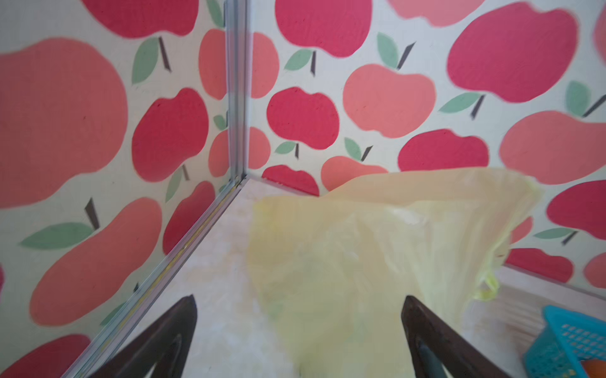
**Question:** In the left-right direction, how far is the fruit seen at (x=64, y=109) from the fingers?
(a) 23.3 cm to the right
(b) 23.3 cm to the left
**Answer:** (b)

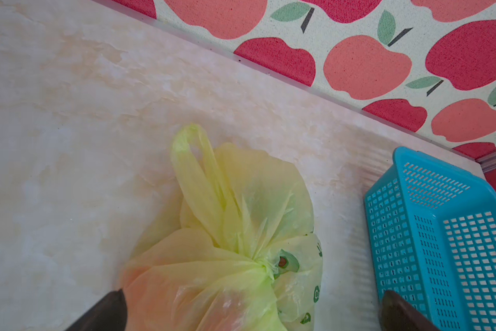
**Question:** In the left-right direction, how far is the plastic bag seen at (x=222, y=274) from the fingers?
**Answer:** 2.0 cm to the left

